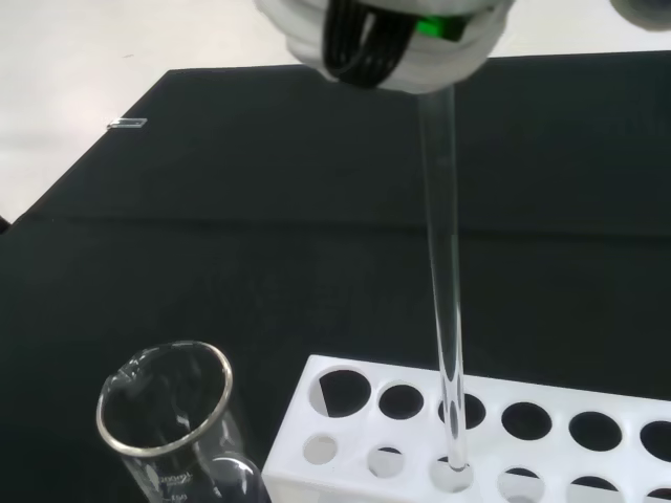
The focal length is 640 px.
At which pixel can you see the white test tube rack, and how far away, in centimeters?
(545,440), 28.0 centimeters

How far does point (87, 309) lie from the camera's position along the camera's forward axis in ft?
1.747

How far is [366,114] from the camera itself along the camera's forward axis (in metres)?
0.719

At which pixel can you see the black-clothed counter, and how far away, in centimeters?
(210, 210), 61.9 centimeters

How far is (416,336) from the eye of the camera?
454mm

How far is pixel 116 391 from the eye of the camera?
33.6 cm

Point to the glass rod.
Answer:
(446, 272)

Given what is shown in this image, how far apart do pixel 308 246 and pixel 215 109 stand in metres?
0.316

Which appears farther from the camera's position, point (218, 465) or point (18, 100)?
point (18, 100)

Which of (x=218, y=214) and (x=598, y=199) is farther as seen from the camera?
(x=218, y=214)

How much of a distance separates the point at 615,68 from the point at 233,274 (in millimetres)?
485

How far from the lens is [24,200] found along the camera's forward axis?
7.135 feet

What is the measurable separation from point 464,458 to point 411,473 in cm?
2.4

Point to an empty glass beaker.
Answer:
(168, 419)

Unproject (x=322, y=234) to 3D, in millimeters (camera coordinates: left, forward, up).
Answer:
(14, 563, 16)

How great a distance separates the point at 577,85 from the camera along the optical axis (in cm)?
69.7

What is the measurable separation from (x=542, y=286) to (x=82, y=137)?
92.52 inches

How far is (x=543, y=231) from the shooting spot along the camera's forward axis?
1.711 ft

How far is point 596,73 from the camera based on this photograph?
0.711 m

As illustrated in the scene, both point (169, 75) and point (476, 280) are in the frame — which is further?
point (169, 75)

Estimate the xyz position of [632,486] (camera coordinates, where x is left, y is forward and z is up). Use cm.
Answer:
(-11.8, 25.8, -9.4)
